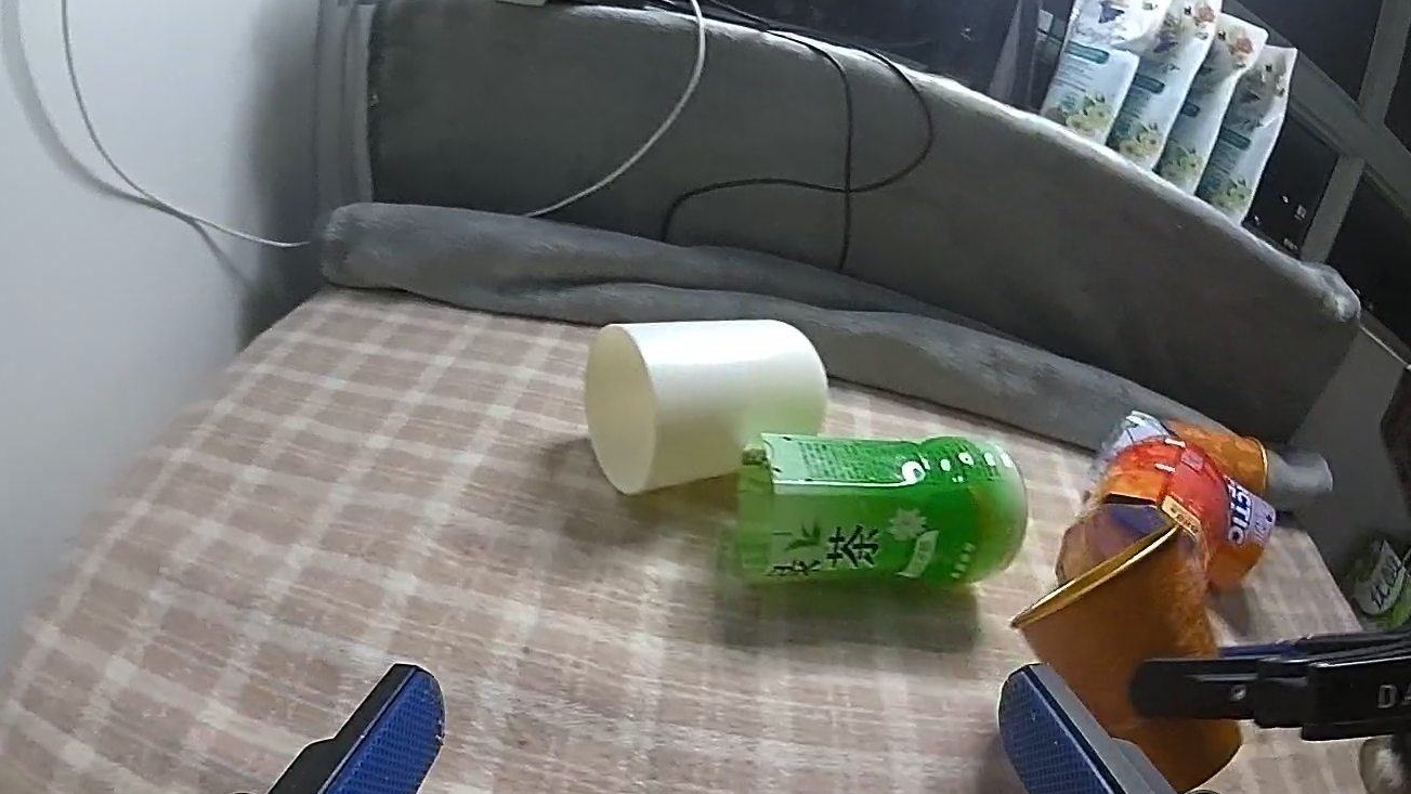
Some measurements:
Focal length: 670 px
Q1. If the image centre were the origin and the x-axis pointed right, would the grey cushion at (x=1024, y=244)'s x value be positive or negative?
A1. positive

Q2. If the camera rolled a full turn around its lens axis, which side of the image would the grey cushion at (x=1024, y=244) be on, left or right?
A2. right

